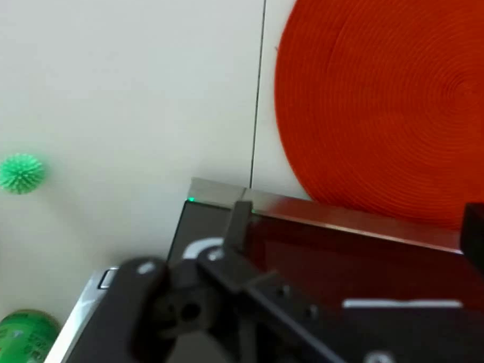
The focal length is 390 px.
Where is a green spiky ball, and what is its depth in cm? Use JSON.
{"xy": [20, 171], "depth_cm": 35.9}
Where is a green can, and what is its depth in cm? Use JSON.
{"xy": [20, 340], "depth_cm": 42.4}
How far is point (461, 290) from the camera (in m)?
0.373
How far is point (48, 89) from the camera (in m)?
0.353
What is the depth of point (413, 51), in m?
0.356
